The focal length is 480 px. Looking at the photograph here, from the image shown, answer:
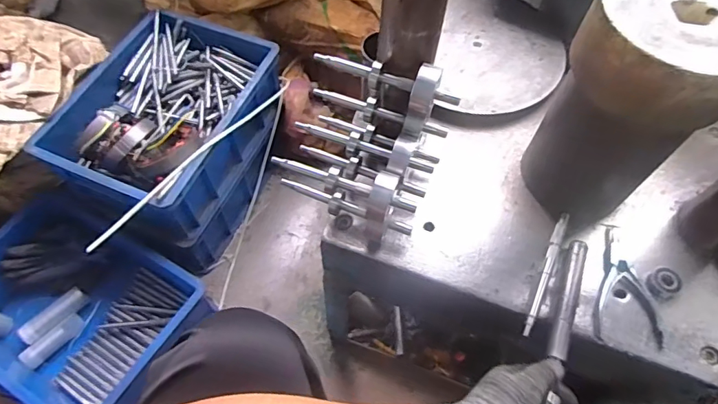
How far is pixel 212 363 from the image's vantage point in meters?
0.419

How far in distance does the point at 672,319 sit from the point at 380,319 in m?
0.527

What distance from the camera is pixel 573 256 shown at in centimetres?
54.2

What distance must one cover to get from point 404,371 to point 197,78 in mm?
712

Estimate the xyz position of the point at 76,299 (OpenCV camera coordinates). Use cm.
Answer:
(-55.9, 19.3, 94.4)

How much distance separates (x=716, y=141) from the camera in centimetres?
65.6

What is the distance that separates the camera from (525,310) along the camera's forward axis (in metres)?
0.520

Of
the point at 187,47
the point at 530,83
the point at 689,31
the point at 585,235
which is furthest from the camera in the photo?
the point at 187,47

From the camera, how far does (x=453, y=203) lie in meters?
0.600

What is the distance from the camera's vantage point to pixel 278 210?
1095 millimetres

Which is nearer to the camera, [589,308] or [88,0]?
[589,308]

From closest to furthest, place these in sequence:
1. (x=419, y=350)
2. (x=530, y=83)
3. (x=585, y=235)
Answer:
(x=585, y=235) < (x=530, y=83) < (x=419, y=350)

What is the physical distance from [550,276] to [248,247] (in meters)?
0.691

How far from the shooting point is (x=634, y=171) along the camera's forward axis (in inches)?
20.32

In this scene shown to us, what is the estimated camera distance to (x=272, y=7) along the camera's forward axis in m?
1.084

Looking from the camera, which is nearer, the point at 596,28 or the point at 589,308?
the point at 596,28

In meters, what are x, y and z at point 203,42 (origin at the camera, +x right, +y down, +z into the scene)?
(-0.326, -0.336, 1.001)

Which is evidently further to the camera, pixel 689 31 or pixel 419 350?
pixel 419 350

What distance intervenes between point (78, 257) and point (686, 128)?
107.8cm

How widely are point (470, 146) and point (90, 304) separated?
2.664ft

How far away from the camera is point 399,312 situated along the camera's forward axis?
938 millimetres

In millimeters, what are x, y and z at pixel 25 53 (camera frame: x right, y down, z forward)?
(-630, -281, 899)

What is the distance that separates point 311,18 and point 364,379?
750 mm
